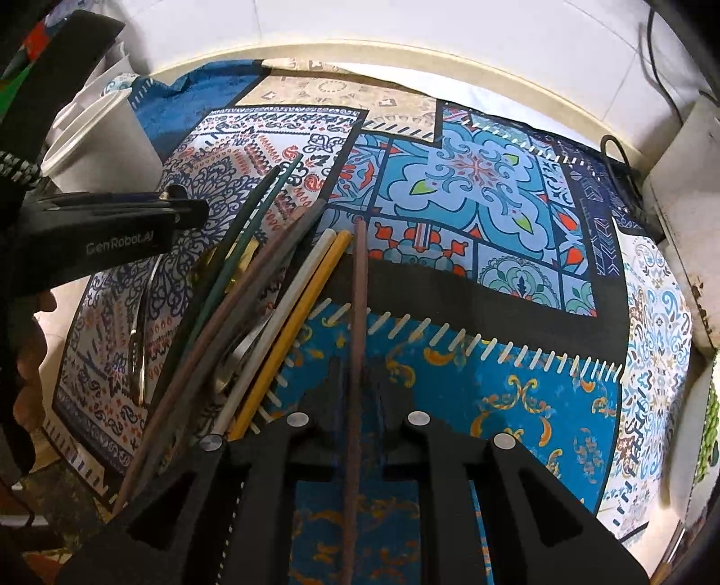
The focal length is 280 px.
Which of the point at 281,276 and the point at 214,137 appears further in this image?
the point at 214,137

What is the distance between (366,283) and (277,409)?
0.244 feet

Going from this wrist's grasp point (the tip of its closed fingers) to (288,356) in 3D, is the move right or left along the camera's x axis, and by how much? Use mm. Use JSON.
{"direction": "left", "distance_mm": 32}

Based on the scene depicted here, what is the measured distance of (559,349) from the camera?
0.414 feet

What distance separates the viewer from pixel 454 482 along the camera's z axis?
51 mm

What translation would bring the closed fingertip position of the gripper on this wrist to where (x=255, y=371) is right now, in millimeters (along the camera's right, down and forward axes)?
(-47, -1, -5)

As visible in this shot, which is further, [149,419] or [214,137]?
[214,137]

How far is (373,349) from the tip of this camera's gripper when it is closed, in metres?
0.015

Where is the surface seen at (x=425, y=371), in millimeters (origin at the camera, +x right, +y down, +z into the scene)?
(35, 35, 125)

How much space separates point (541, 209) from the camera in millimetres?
166

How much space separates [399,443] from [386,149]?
0.191 metres

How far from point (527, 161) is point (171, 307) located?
29.5 cm

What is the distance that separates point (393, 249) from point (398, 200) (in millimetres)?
38

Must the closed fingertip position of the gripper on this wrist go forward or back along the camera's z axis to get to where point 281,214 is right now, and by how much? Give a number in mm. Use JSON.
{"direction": "forward", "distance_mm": 33}

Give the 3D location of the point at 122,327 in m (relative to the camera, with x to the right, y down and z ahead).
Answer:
(-0.149, 0.020, 0.134)

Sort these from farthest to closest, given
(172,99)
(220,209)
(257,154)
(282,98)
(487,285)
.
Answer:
(172,99), (282,98), (257,154), (220,209), (487,285)

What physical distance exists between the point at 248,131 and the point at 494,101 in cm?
25.3

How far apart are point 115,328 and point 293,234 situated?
5.36 inches

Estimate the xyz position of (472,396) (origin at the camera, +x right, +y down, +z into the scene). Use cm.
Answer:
(5.9, 4.8, 12.0)

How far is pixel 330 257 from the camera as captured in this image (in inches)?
5.67

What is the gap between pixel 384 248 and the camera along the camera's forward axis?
5.95 inches

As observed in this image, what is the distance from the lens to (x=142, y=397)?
118 millimetres

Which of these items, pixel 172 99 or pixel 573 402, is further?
pixel 172 99

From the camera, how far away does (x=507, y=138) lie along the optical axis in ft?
0.659

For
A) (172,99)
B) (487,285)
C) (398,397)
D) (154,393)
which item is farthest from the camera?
(172,99)

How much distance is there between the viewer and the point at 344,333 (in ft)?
0.440

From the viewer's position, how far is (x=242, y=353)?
12.5cm
